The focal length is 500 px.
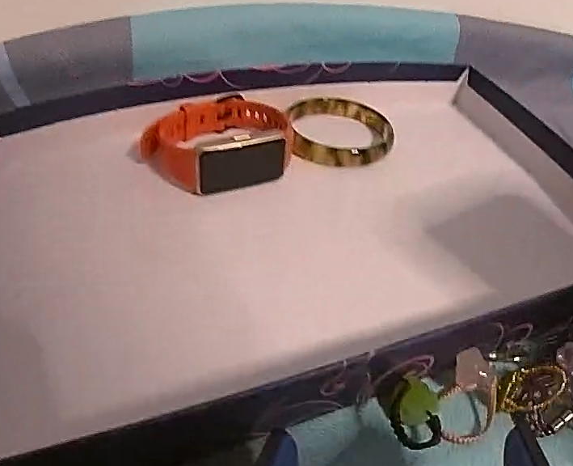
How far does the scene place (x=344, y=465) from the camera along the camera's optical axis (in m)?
0.14

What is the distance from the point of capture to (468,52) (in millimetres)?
385

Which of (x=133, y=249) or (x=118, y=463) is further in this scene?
(x=133, y=249)

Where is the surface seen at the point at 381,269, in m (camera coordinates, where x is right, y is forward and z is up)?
(0.039, 0.198, -0.014)

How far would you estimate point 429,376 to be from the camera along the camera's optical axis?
0.16 meters

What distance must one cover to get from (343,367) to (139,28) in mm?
259

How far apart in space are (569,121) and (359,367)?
309mm

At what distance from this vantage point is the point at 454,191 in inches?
9.70

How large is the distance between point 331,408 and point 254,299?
0.05 metres

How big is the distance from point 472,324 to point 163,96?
195 millimetres

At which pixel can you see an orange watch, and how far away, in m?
[213, 152], 0.210 m

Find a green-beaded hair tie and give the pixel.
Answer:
[415,412]

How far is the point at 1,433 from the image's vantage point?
0.432 feet

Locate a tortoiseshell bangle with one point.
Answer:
(343, 137)

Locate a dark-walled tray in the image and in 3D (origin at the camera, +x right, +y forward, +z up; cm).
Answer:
(557,176), at (15.2, 25.4, 3.7)

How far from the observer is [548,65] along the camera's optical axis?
16.72 inches

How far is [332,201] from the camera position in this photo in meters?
0.23

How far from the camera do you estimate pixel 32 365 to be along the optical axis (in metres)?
0.15

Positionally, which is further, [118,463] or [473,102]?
[473,102]

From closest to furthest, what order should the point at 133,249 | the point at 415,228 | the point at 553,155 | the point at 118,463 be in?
the point at 118,463 < the point at 133,249 < the point at 415,228 < the point at 553,155

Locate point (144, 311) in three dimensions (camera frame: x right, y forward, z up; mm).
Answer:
(-52, 173, -26)
